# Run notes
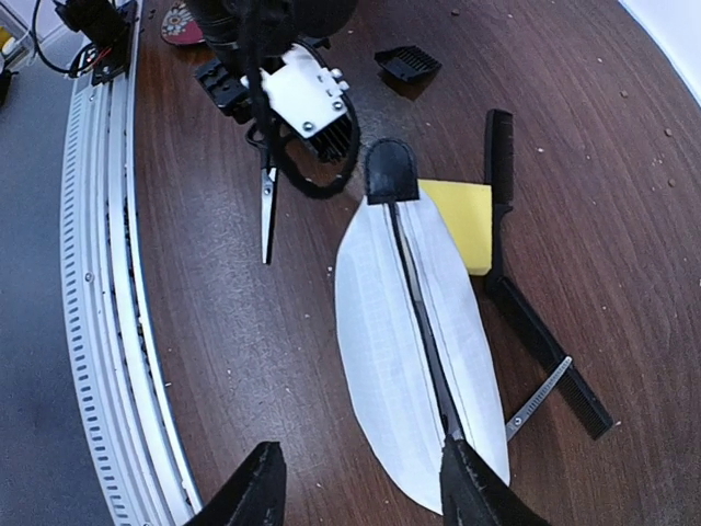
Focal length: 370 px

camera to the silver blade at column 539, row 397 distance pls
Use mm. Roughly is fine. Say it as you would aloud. Two hundred sixty-five millimetres
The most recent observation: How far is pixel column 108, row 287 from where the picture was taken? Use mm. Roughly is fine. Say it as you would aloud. Three hundred thirty-eight millimetres
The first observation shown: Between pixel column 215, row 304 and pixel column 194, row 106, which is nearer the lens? Pixel column 215, row 304
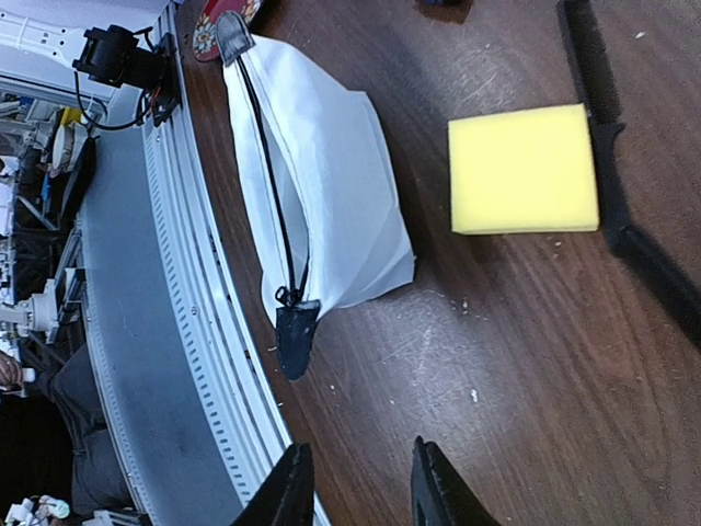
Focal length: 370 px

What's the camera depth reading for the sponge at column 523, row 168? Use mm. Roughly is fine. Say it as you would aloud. One hundred ninety millimetres
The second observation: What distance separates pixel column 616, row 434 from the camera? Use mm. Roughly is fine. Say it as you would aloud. One hundred seventy-four millimetres
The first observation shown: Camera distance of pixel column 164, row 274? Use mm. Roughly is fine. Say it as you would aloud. Three hundred thirty-four millimetres
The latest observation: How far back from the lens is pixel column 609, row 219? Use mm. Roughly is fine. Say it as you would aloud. One hundred eighty-six millimetres
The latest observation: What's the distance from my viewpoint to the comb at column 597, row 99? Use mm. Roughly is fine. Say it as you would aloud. One hundred eighty-six millimetres
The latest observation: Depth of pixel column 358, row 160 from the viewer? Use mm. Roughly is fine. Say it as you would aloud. Two hundred eight millimetres
